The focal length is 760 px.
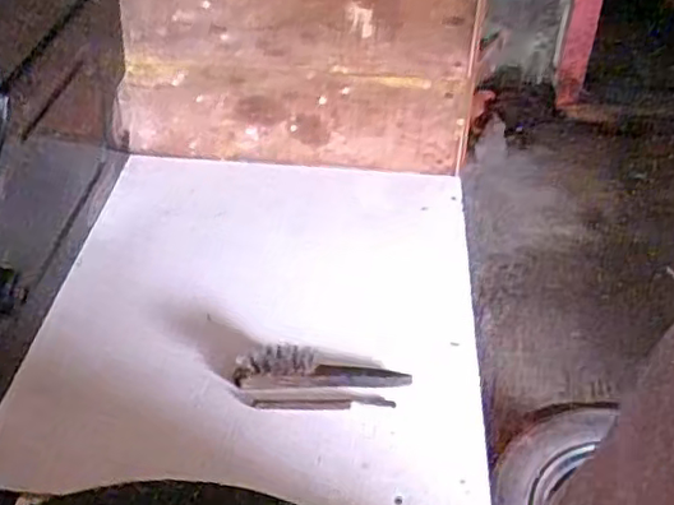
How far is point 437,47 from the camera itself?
43.16 inches

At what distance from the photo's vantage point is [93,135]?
1207mm

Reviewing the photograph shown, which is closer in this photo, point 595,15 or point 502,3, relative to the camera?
point 502,3

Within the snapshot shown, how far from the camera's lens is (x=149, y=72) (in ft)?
3.802

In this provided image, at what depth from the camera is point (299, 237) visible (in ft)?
3.732

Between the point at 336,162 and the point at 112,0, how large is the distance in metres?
0.430

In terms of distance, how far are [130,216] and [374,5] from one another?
0.468 m

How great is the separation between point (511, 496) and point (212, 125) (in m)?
0.733

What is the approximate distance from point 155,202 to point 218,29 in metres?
0.277

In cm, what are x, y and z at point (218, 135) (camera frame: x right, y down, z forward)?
(-19.3, -19.0, 122.0)

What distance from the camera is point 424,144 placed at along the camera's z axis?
120.4 cm

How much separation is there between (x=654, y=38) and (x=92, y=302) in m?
2.109

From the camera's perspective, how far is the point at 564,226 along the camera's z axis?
2.210m

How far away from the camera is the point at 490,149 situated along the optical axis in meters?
2.391

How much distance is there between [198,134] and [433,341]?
0.521m

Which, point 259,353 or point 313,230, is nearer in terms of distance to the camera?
point 259,353

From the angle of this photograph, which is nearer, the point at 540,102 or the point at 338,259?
the point at 338,259

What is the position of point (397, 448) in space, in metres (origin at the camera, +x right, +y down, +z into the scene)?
(0.067, 0.217, 0.859)

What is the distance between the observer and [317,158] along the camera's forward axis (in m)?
1.245

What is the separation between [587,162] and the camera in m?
2.428

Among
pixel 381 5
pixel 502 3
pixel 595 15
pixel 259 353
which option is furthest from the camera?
pixel 595 15

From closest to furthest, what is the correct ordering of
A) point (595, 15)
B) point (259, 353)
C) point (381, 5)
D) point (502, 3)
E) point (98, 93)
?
point (259, 353)
point (381, 5)
point (98, 93)
point (502, 3)
point (595, 15)

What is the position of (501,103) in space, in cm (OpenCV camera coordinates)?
(52.4, -47.7, 244.1)
